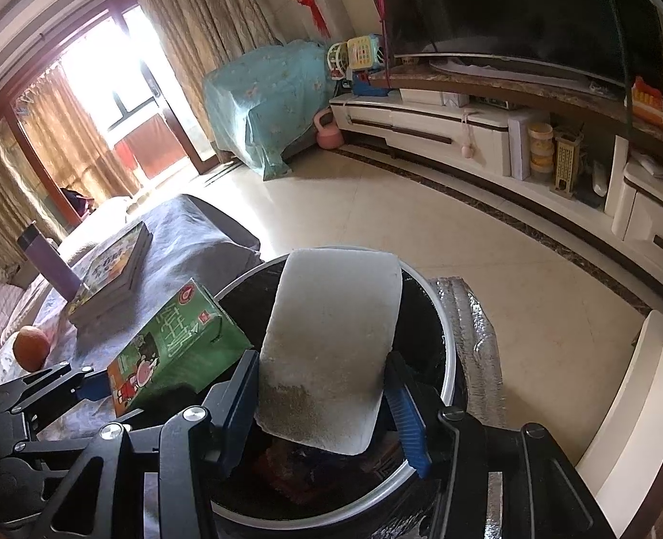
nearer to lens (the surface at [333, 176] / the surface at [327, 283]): the surface at [327, 283]
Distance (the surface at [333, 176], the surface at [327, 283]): 52.4 inches
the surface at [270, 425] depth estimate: 4.0 inches
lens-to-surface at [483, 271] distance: 28.1 inches
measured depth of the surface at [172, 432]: 2.3 inches
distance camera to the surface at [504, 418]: 12.8 inches
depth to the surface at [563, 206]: 25.2 inches
